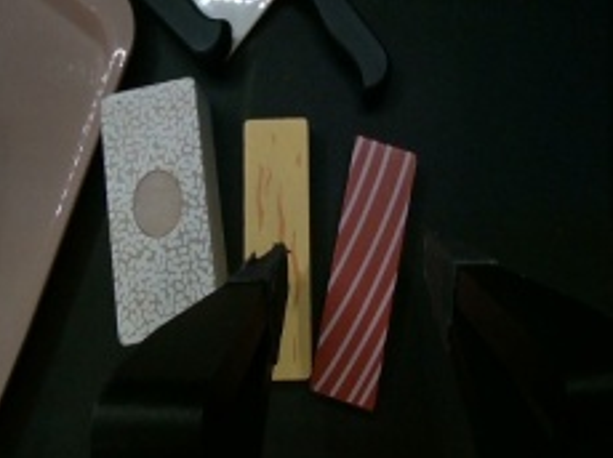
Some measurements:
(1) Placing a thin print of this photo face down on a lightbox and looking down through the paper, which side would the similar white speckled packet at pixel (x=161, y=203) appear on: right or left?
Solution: right
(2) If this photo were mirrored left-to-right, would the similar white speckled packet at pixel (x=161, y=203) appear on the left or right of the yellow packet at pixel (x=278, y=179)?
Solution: right
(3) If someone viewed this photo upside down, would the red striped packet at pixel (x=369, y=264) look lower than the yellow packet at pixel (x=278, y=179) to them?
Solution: no
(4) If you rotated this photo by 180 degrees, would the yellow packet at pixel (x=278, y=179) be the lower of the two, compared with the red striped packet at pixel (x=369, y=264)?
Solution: yes
